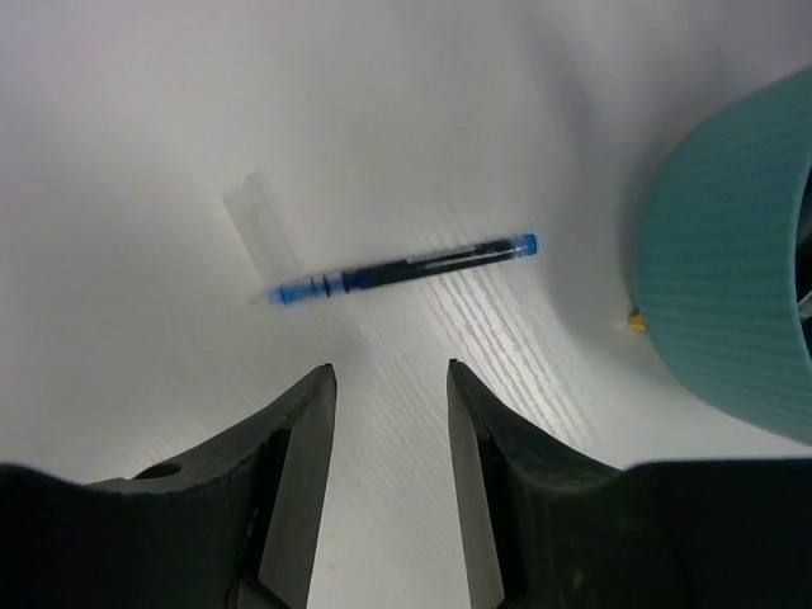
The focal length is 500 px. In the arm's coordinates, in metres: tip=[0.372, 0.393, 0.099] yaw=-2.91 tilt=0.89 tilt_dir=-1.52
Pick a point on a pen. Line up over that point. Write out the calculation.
Pen: at (364, 278)
Where the gripper would land: (364, 353)
Gap right in the image ≈ 0.000 m
Gap up in the image ≈ 0.032 m
Image right, in the arm's axes = (cos(yaw), sin(yaw)) = (cos(-2.91), sin(-2.91)) = (-0.973, -0.230)
Image up, in the arm's axes = (-sin(yaw), cos(yaw)) = (0.230, -0.973)
Move = gap right × image right + gap up × image up = 0.000 × (-0.973, -0.230) + 0.032 × (0.230, -0.973) = (0.007, -0.031) m
Target = tip + move = (0.372, 0.393) + (0.007, -0.031) = (0.379, 0.362) m
Length of the move = √(0.007² + (-0.031)²) = 0.032 m
Lined up before the move (within 0.02 m)? 0.032 ≥ 0.02, so no
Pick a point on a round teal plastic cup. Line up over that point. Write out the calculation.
Round teal plastic cup: at (717, 298)
Where the gripper would land: (364, 353)
Gap right in the image ≈ 0.110 m
Gap up in the image ≈ 0.021 m
Image right, in the arm's axes = (cos(yaw), sin(yaw)) = (cos(-2.91), sin(-2.91)) = (-0.973, -0.230)
Image up, in the arm's axes = (-sin(yaw), cos(yaw)) = (0.230, -0.973)
Move = gap right × image right + gap up × image up = 0.110 × (-0.973, -0.230) + 0.021 × (0.230, -0.973) = (-0.102, -0.046) m
Target = tip + move = (0.372, 0.393) + (-0.102, -0.046) = (0.270, 0.347) m
Length of the move = √((-0.102)² + (-0.046)²) = 0.112 m
Lined up before the move (within 0.02 m)? 0.112 ≥ 0.02, so no
